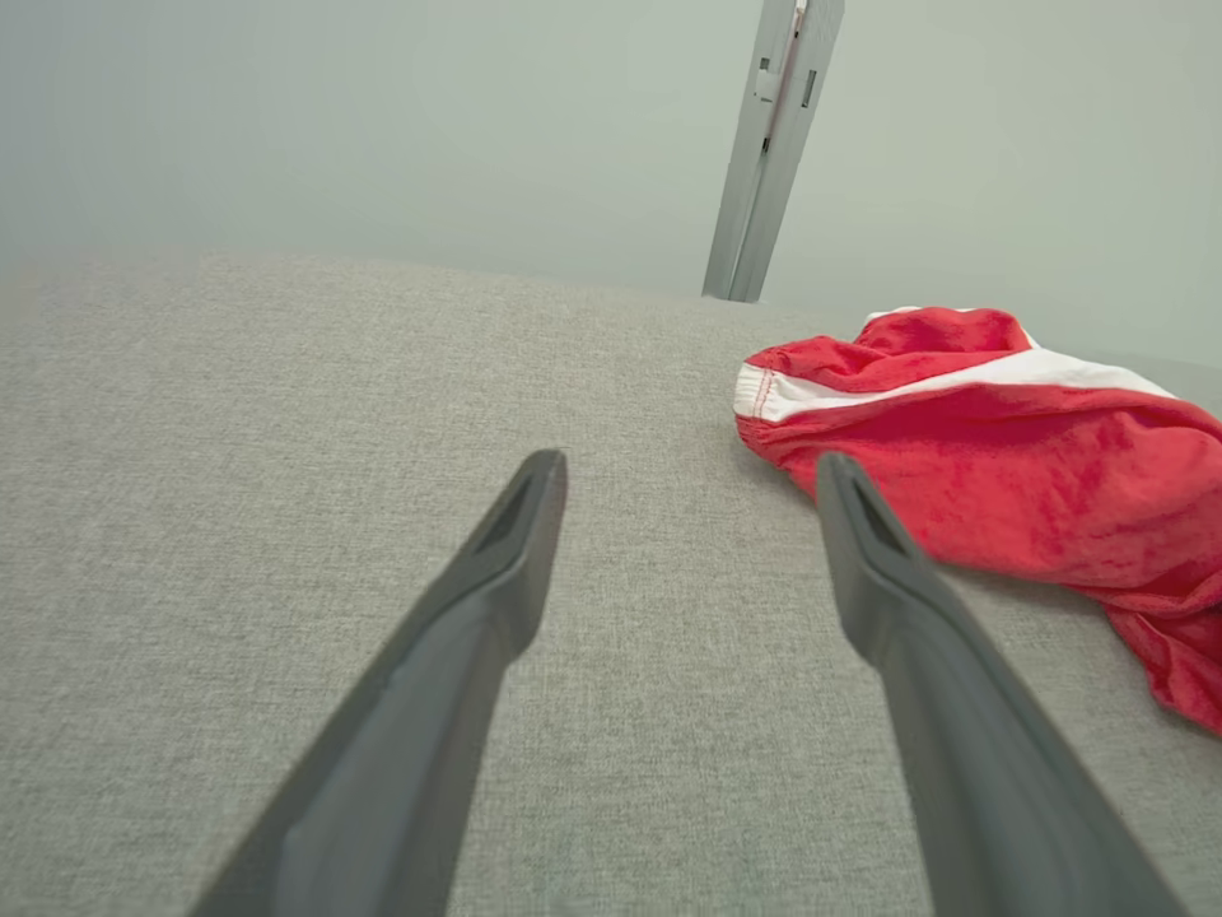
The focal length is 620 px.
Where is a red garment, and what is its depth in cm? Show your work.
Position in the image: (1059, 479)
Opposite edges: (1049, 581), (1164, 392)
Apparent span = √((1164 - 1049)² + (581 - 392)²) = 221 px
True span ≈ 8.7 cm
Depth = focal length · true span / apparent span = 620 · 8.7 / 221 = 24.4 cm
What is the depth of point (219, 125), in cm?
60.7
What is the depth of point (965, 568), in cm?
25.7
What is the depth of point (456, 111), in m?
0.62
